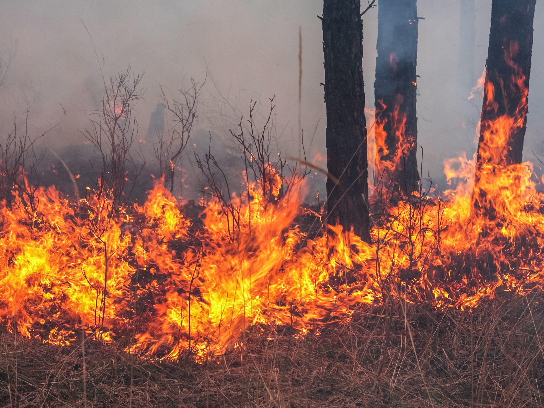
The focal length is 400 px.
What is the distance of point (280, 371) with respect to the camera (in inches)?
105

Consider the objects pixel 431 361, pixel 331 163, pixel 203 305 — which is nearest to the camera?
pixel 431 361

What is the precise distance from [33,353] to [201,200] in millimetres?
6785

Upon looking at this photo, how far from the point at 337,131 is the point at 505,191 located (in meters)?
2.18

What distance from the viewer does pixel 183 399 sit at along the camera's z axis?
94.9 inches

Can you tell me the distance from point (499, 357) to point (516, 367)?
14cm

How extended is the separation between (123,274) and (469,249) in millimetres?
3409

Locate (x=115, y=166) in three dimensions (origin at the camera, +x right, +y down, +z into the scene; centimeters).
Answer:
(-246, -60, 637)

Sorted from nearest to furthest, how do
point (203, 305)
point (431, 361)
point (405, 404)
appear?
point (405, 404) < point (431, 361) < point (203, 305)

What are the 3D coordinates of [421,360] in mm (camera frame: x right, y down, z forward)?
(1042, 1084, 2772)

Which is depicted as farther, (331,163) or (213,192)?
(213,192)

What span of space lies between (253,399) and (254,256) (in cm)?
165

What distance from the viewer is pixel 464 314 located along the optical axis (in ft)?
10.4

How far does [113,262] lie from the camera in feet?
13.0

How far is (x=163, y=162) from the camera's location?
12.9 meters

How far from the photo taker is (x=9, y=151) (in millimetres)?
7734

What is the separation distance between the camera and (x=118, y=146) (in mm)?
6244

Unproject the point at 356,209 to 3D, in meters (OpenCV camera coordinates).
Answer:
(0.88, 0.06, 4.18)

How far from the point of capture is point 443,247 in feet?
13.1

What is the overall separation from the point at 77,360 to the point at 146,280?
1259mm

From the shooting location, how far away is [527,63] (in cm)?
461

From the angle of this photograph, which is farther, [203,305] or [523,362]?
[203,305]

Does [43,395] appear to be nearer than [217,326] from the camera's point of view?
Yes
